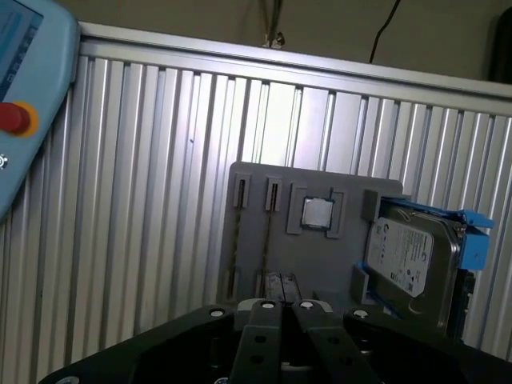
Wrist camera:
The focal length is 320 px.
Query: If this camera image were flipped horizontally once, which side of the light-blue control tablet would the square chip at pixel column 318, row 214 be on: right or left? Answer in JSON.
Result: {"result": "left"}
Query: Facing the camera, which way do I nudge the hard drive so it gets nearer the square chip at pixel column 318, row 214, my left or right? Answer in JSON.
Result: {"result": "right"}
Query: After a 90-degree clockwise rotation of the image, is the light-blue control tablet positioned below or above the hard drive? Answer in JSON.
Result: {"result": "above"}
